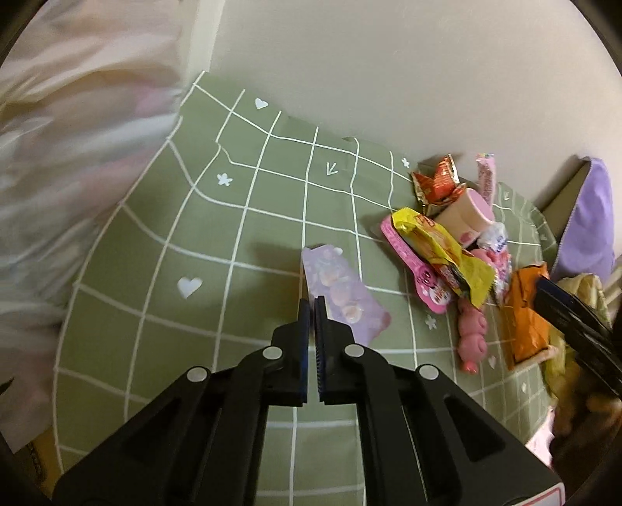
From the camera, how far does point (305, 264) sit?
0.522 ft

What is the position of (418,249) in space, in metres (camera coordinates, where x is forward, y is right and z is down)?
(0.202, 0.100, -0.002)

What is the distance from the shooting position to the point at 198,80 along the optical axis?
160 millimetres

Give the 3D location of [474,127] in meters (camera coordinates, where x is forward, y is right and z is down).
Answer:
(0.215, 0.206, -0.153)

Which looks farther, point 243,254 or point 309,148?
point 309,148

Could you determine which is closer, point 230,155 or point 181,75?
point 181,75

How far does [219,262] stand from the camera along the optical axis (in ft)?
0.470

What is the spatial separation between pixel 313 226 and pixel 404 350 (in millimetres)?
117

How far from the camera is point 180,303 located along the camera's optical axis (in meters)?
0.124

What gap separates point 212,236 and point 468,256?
237 millimetres

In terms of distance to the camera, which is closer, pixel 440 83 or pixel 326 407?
pixel 326 407

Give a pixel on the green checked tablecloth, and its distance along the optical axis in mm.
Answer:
(163, 280), 125 mm

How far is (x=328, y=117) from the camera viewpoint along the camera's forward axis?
22.7cm

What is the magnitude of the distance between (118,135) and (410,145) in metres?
0.284

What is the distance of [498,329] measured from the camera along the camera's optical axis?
0.208m

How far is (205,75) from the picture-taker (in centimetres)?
16.5

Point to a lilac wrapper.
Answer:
(338, 290)

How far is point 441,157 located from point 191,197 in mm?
289

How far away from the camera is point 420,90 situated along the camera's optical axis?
0.190 metres
